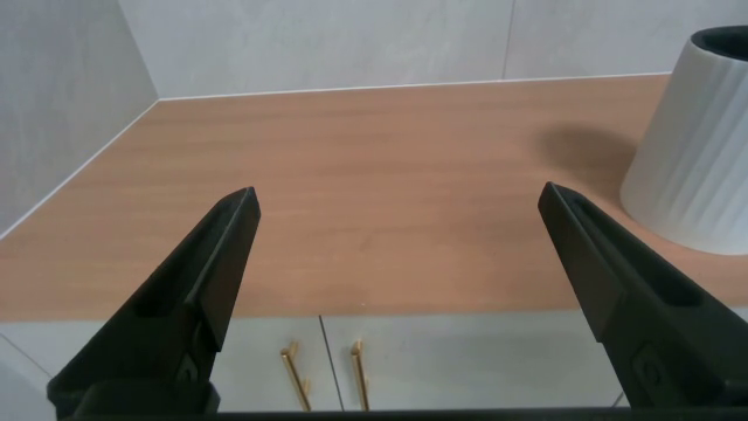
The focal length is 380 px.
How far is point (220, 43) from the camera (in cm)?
79.7
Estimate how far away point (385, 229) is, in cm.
47.7
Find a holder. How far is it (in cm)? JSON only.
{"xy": [695, 151], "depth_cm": 38.3}
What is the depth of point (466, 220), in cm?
48.5
